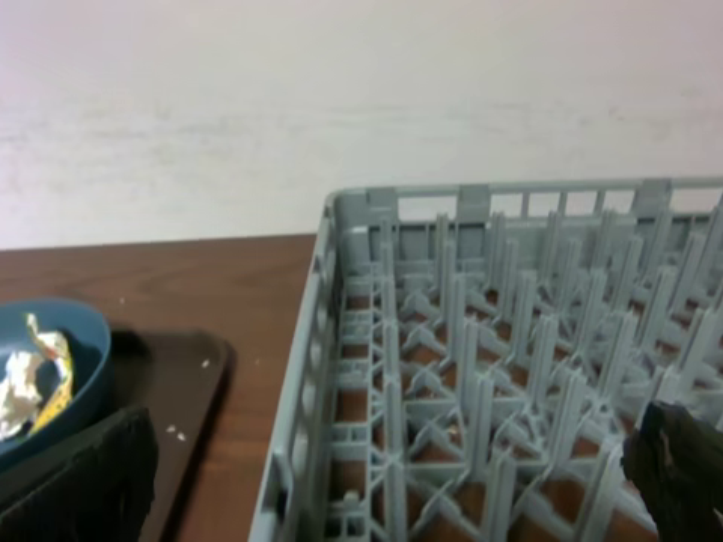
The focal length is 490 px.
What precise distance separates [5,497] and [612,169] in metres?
0.66

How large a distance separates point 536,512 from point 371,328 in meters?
0.20

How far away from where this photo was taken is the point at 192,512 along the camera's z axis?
12.34 inches

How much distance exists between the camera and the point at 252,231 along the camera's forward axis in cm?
63.5

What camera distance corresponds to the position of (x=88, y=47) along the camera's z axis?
20.63 inches

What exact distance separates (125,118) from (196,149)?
0.08 metres

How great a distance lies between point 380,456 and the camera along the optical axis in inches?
12.56

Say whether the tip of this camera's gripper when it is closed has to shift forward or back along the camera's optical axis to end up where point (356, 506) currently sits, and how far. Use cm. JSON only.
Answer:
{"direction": "forward", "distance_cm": 19.5}

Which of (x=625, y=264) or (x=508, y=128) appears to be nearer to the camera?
(x=625, y=264)

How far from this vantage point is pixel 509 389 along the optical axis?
0.36 meters

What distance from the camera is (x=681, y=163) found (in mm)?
594

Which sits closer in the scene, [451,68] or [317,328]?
[317,328]

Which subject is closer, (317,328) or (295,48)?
(317,328)

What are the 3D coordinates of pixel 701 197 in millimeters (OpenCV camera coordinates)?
(359, -77, 494)

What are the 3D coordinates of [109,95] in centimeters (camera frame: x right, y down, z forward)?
(-27.7, -19.3, 54.9)

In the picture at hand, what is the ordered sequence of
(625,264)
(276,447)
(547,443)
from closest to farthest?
1. (276,447)
2. (547,443)
3. (625,264)

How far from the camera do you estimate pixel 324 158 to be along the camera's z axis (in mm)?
588

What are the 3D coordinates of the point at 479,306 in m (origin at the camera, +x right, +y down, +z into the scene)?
(0.112, 0.033, 0.456)

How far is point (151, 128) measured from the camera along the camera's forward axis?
56.7 centimetres

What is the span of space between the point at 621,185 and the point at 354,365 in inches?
12.82

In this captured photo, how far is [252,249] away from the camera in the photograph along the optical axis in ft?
2.01

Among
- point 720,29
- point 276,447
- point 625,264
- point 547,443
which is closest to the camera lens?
point 276,447

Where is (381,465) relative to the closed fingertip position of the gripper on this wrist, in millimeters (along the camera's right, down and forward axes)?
(9, 94, 228)

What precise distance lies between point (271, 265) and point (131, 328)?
161mm

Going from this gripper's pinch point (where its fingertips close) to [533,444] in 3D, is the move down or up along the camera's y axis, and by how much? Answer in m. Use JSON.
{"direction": "down", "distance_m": 0.081}

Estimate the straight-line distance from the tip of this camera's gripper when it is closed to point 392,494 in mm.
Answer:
220

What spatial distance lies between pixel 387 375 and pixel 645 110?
46.9 centimetres
